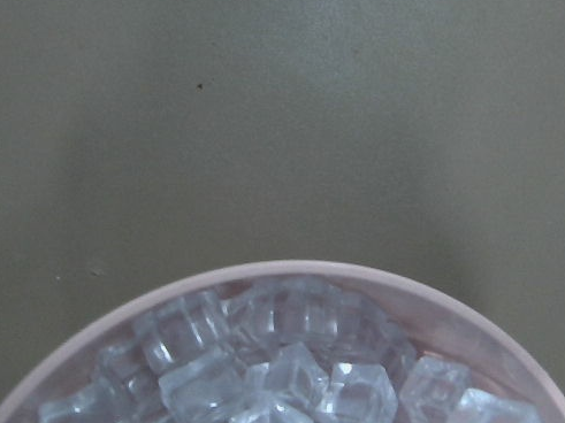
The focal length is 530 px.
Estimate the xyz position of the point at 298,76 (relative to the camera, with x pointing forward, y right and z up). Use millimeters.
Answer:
(245, 7, 62)

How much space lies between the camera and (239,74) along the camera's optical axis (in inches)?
9.47

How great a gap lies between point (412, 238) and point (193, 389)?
0.127 m

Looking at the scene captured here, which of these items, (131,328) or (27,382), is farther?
(131,328)

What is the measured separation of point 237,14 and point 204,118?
0.050 metres

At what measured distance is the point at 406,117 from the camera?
0.831ft

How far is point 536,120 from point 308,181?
0.116m

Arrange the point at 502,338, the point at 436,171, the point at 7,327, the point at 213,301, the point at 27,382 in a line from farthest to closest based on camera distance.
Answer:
the point at 436,171 > the point at 7,327 > the point at 213,301 > the point at 502,338 > the point at 27,382

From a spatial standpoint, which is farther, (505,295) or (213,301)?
(505,295)

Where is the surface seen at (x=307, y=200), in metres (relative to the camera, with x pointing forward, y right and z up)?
(0.247, 0.012, 0.005)

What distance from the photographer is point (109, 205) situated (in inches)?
9.19

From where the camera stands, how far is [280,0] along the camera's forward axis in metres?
0.242

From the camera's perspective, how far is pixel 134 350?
18.1 cm

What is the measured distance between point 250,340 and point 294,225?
2.80 inches

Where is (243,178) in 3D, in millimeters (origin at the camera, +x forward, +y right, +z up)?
(242, -18, 15)

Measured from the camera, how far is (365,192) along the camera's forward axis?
25.1 cm

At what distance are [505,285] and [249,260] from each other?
4.92 inches

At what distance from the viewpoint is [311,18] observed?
0.245 meters

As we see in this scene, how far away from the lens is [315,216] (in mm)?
248

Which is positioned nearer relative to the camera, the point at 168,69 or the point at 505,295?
the point at 168,69

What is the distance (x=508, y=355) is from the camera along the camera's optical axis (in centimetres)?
16.5

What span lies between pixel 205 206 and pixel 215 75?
0.196ft

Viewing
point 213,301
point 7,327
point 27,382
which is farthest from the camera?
point 7,327
